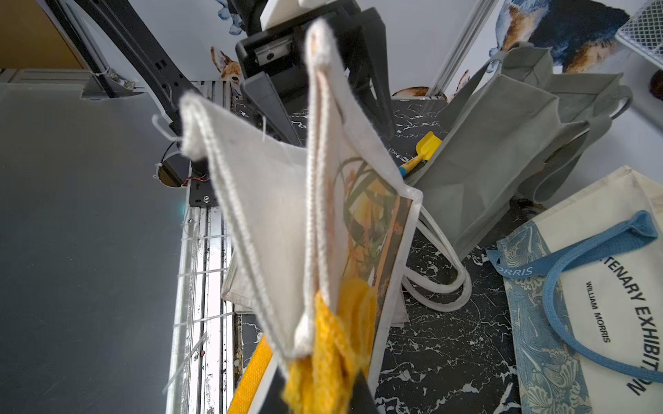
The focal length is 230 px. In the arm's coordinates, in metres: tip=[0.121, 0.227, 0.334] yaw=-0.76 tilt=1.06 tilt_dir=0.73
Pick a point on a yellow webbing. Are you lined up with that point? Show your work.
Yellow webbing: pixel (330, 340)
Where the gripper would land if lowered straight down: (292, 367)
Error right in the picture: about -0.004 m
Error up in the picture: about -0.003 m
Picture right, in the arm's axes = (cos(yaw), sin(yaw)) = (cos(-0.76), sin(-0.76)) = (0.725, -0.689)
Picture up, in the arm's axes = (-sin(yaw), cos(yaw)) = (0.689, 0.725)
Move = error right * picture right + error up * picture up = -0.004 * (0.725, -0.689) + (-0.003) * (0.689, 0.725) = (-0.005, 0.001) m
New position = tip + move = (0.121, 0.227) + (-0.005, 0.001) = (0.116, 0.228) m
Distance to move = sqrt((-0.005)^2 + 0.001^2) = 0.005 m
Lined up (within 0.02 m)? 0.005 < 0.02, so yes
